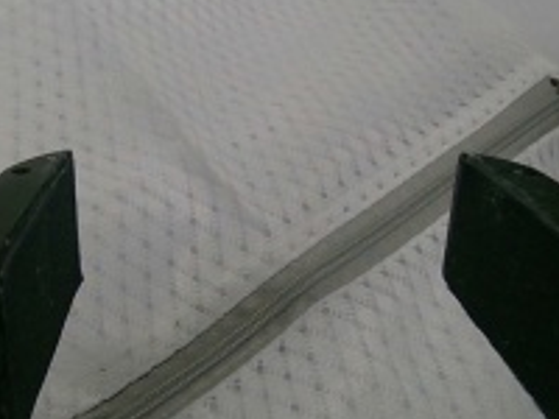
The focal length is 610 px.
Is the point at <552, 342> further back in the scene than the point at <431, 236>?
nope

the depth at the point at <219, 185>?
It's about 17.8 centimeters away.

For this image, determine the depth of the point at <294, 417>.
14.9 centimeters or so.

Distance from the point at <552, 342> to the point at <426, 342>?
It's about 8.8 centimeters.

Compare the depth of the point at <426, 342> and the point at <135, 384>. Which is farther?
The point at <426, 342> is further away.

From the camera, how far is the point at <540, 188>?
Somewhere near 9.4 centimeters.

